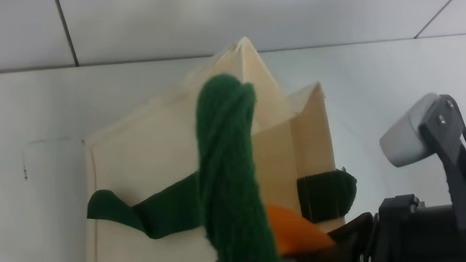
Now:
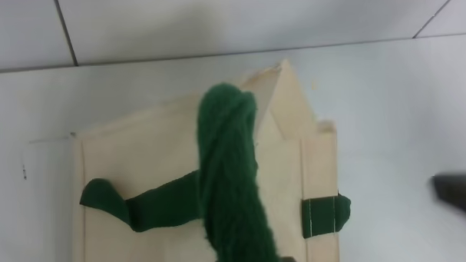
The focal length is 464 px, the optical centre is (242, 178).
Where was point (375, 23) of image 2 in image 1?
[376, 23]
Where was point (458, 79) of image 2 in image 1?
[458, 79]
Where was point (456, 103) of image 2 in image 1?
[456, 103]
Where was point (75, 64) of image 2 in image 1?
[76, 64]
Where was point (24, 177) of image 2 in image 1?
[25, 178]
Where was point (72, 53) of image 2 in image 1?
[73, 53]
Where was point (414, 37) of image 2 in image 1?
[415, 37]
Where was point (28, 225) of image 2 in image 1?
[30, 226]
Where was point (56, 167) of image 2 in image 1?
[57, 167]
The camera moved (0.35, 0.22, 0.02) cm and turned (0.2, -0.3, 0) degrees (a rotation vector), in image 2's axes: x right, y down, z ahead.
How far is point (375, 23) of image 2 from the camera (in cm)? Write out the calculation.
Match in image 1: (376, 23)
Lens distortion: small
With the camera's turn undone = (376, 23) rotated by (-0.2, 0.3, 0) degrees = (378, 25)
Shift in x = 378 − 375 = 3 px, too small to triangulate
Depth ≈ 51.0 cm
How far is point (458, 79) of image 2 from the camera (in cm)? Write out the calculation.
Match in image 1: (458, 79)
Lens distortion: small
With the camera's turn undone = (458, 79) rotated by (-0.2, 0.3, 0) degrees = (461, 80)
Shift in x = 461 − 458 = 3 px, too small to triangulate
Depth ≈ 56.1 cm
